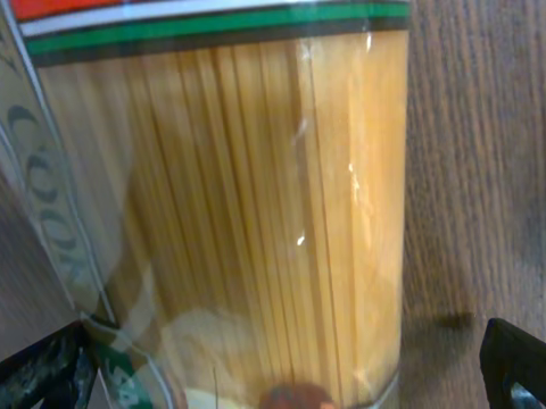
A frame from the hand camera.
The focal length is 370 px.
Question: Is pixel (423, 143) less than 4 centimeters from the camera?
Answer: No

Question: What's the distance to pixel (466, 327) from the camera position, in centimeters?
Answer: Maybe 9.9 centimeters.

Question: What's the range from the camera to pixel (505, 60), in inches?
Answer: I'd say 2.8 inches.

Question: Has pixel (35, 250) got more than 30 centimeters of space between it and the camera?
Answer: No

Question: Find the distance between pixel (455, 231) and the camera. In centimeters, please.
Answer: Roughly 8.8 centimeters from the viewpoint.

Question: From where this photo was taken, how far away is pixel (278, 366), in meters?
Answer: Somewhere near 0.071 meters.

